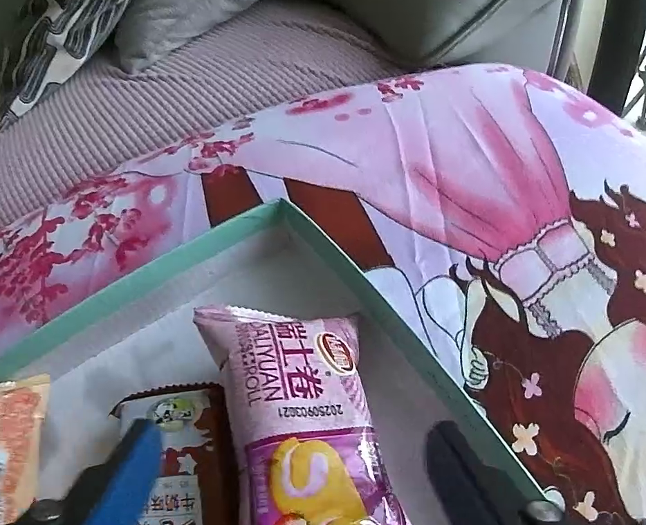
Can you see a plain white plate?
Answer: no
What's the depth to the brown-and-white pack?
Answer: 0.119 meters
Locate a pink swiss-roll pack with one point.
Answer: column 310, row 445
